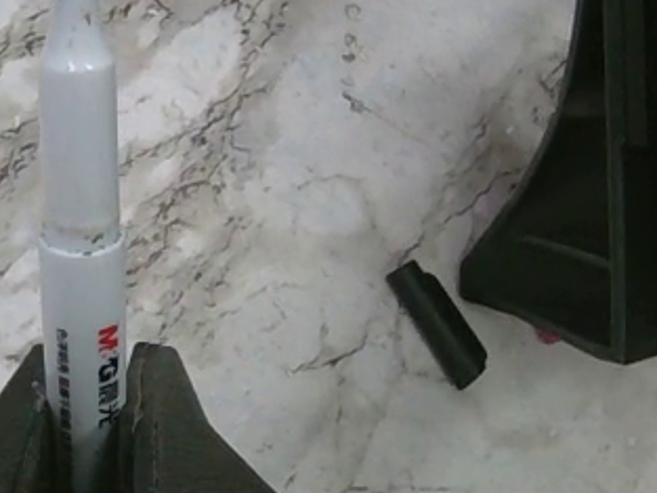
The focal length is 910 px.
Please report the distance between the lens and the black-tipped pen at (82, 158). Use cm. No need to be exact. Digits only. Answer: 9
What distance separates the point at (183, 473) from the camera, in cm? No need to be exact. Digits only. Answer: 9
Between the point at (643, 175) and the point at (126, 145), which is at greater depth? Answer: point at (126, 145)
The point at (588, 376) from the black-tipped pen at (82, 158), distance, in cm? No need to be exact. Digits only. Answer: 26
Now find how far the point at (215, 252) is from the point at (643, 175). Use cm. No need to be exact. Digits only. Answer: 12
what depth is the point at (133, 160) at
Use cm. No need to be exact. Digits only. Answer: 28
Find the depth of the point at (215, 252). Use cm. No need to be exact. Digits only. Answer: 28
